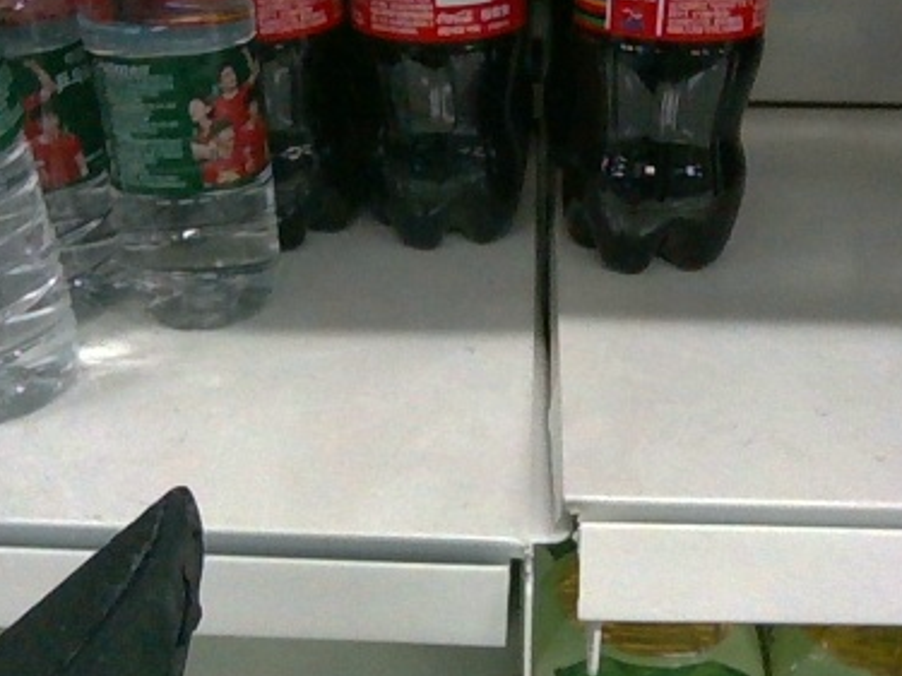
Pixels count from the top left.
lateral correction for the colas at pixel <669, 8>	0.049 m right.
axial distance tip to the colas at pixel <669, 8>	0.292 m.
